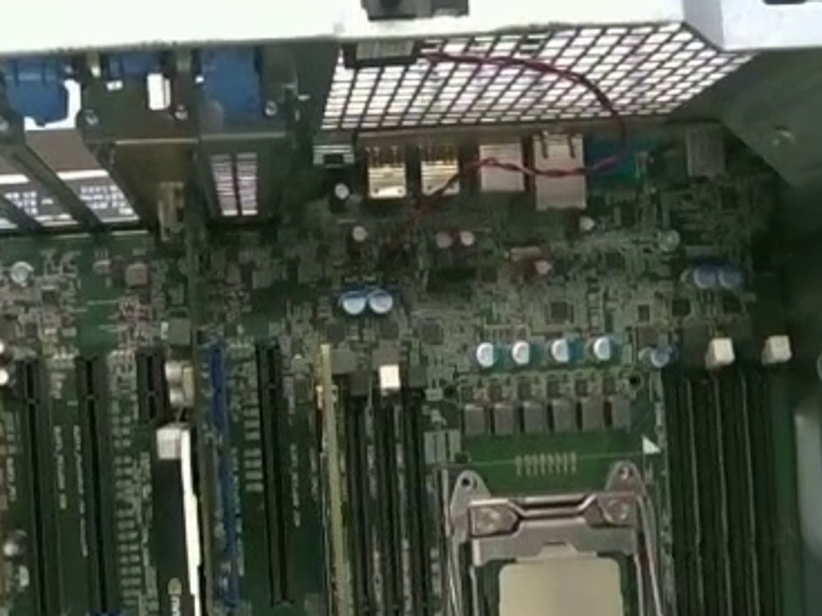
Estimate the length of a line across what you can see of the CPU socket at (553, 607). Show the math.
Actual size ≈ 7.5 cm
Edges: (450, 615), (662, 600)
Size in pixels = √((662 - 450)² + (615 - 600)²) = 213 px
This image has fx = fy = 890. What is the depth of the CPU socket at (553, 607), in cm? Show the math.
Depth = focal length · actual size / size in pixels = 890 · 7.5 / 213 = 31.3 cm
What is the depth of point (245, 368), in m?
0.310
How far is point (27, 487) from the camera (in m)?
0.304
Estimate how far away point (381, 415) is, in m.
0.309
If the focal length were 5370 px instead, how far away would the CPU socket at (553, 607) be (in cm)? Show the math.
Depth = focal length · actual size / size in pixels = 5370 · 7.5 / 213 = 189.1 cm
